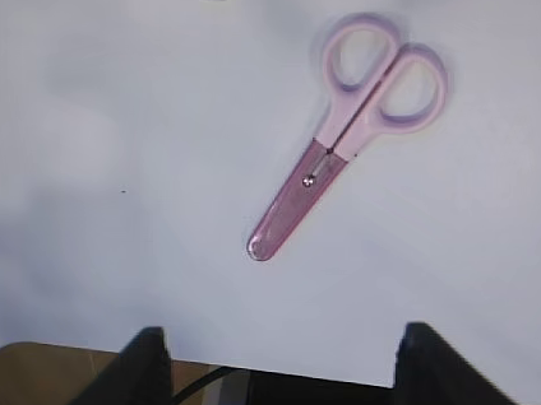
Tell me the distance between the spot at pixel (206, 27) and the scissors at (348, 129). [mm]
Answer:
Straight-line distance, the spot at pixel (206, 27) to the scissors at (348, 129): 74mm.
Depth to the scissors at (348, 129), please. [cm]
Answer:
The distance between the lens and the scissors at (348, 129) is 26.0cm.
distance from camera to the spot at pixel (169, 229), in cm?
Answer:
The estimated depth of the spot at pixel (169, 229) from the camera is 31.5cm.
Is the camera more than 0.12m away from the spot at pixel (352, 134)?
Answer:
yes
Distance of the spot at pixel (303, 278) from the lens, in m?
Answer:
From the viewpoint of this photo, the spot at pixel (303, 278) is 0.304m away.
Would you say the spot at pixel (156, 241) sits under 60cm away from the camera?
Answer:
yes
